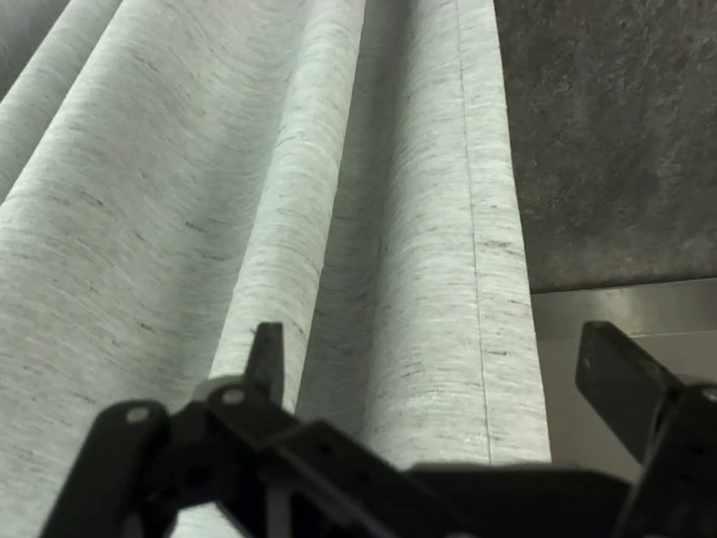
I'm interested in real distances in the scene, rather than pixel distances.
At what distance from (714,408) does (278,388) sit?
0.309 feet

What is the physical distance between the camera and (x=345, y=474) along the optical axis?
86 mm

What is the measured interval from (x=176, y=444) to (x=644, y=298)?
2.15 meters

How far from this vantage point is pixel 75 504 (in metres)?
0.08

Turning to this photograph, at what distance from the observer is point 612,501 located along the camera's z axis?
0.302ft

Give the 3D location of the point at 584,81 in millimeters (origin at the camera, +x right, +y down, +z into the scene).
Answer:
(541, -453, 1360)

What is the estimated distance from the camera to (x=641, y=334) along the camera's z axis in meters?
1.93

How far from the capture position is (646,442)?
5.25 inches

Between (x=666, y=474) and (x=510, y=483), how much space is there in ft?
0.08

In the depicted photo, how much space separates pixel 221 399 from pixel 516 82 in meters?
1.41

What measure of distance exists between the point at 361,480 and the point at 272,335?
6.7cm

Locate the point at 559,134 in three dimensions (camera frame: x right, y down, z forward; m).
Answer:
(0.528, -0.357, 1.490)

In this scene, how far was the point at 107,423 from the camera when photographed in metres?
0.10

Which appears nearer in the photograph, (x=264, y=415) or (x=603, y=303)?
(x=264, y=415)

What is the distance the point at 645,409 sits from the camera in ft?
0.43

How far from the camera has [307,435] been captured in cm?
9.5

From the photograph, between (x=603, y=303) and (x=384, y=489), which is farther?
(x=603, y=303)

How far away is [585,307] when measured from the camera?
2.03 metres

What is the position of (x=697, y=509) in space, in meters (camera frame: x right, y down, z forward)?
(0.047, 0.034, 0.080)
